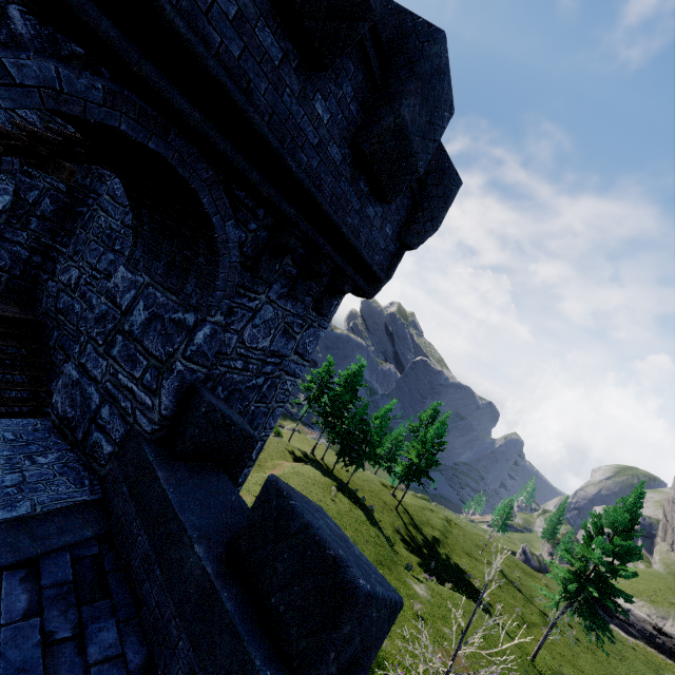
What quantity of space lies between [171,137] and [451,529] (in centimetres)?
5149

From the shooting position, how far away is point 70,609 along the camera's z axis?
126 inches

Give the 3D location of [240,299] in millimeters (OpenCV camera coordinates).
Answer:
(-1410, -562, 4930)

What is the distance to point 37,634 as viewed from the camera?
2896mm

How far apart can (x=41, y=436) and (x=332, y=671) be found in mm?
5106

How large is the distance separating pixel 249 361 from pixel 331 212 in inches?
109

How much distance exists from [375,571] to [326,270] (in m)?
4.23

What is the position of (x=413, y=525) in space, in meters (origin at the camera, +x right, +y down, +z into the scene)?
(8.88, 21.86, 39.19)

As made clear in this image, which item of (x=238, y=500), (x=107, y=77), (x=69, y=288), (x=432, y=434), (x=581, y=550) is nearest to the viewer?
(x=107, y=77)

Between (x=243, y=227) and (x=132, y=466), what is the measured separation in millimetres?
3377

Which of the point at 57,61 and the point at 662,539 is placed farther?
the point at 662,539

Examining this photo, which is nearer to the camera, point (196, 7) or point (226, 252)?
point (196, 7)

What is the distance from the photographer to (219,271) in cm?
431

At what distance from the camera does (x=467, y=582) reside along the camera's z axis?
3334 cm

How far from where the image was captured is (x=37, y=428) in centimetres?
511

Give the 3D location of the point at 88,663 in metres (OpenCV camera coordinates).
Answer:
(-2.15, 2.81, 2.91)

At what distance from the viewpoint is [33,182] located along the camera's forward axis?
8.55m

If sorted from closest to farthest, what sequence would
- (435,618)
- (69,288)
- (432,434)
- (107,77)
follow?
(107,77)
(69,288)
(435,618)
(432,434)

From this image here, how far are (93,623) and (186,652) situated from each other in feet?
3.32

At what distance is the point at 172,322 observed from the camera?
15.4 feet

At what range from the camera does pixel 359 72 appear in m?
4.15

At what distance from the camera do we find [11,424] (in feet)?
16.2

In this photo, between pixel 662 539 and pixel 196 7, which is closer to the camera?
pixel 196 7
